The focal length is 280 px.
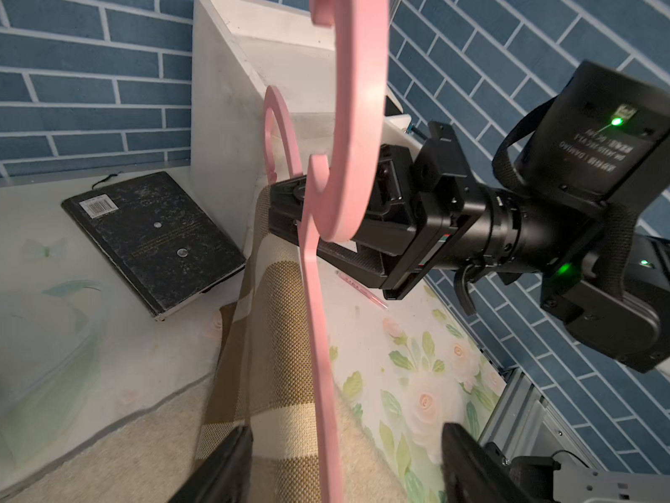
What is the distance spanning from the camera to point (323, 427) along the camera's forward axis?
0.111 meters

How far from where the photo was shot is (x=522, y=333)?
60.1cm

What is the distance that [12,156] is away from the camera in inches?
17.23

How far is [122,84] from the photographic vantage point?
45.7 centimetres

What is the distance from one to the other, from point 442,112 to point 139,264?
0.605 m

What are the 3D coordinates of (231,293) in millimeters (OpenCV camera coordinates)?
(-164, 64, 454)

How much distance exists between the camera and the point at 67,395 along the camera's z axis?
313 mm

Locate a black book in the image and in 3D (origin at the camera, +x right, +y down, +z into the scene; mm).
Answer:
[153,239], at (-268, -15, 434)

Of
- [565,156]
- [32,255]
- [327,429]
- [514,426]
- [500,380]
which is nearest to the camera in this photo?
[327,429]

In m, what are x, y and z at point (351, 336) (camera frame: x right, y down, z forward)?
(0.032, 0.145, 0.498)

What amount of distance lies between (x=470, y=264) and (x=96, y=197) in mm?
518

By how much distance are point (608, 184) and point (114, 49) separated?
1.890ft

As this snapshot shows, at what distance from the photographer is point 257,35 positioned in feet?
1.416

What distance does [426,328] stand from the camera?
1.904 ft

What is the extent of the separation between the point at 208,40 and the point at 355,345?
453 mm

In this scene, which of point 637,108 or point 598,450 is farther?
point 598,450

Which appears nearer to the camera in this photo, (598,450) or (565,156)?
(565,156)

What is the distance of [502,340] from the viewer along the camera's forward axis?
2.095ft
